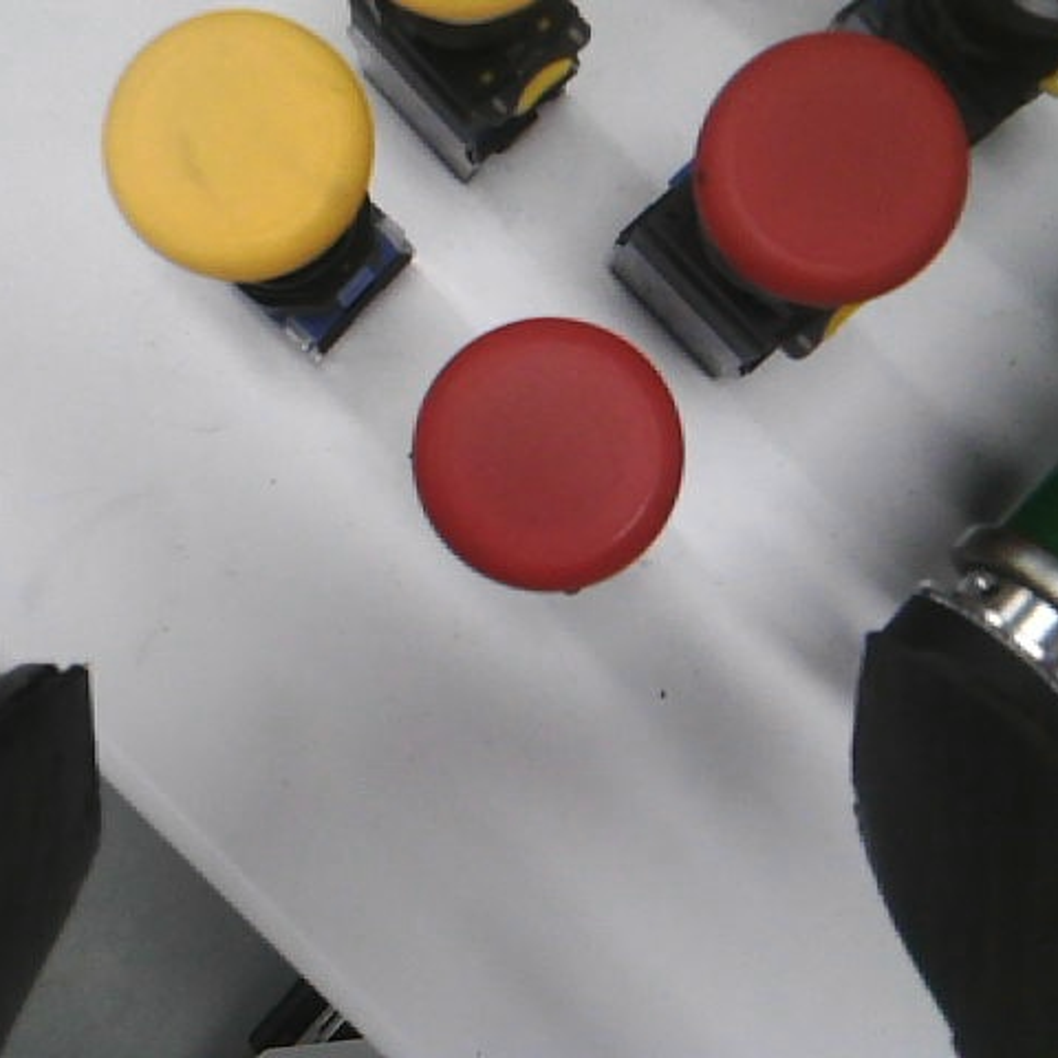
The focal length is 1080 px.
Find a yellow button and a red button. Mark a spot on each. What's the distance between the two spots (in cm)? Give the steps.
Yellow button: pixel (239, 126), depth ~ 15.2 cm
Red button: pixel (547, 441), depth ~ 15.0 cm
Gap in the image plane ~ 6.2 cm
Depth gap = 15.2 - 15.0 = 0.2 cm
Distance = sqrt(gap in the image plane**2 + depth gap**2) = sqrt(6.2**2 + 0.2**2) = 6.2 cm
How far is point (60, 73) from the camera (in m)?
0.23
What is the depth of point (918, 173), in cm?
15.2
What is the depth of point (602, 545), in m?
0.15
